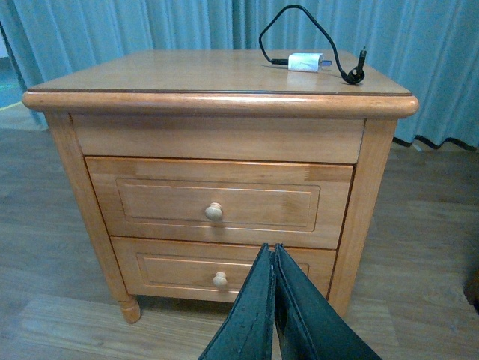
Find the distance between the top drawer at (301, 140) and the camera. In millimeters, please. 376 mm
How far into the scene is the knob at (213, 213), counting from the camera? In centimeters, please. 42.6 cm
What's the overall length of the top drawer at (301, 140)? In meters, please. 0.375 m
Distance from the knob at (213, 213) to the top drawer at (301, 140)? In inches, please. 6.2 in
